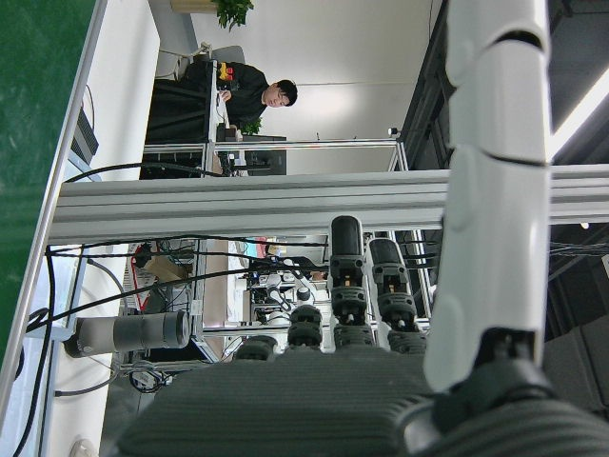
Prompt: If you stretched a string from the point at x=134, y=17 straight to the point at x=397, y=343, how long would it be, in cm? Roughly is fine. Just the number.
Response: 139

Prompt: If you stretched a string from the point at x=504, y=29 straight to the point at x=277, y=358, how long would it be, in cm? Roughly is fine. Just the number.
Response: 8

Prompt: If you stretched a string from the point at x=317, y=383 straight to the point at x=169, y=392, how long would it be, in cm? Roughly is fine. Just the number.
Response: 3

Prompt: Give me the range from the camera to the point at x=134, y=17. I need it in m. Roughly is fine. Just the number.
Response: 1.29

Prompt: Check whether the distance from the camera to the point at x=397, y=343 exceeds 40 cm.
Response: no

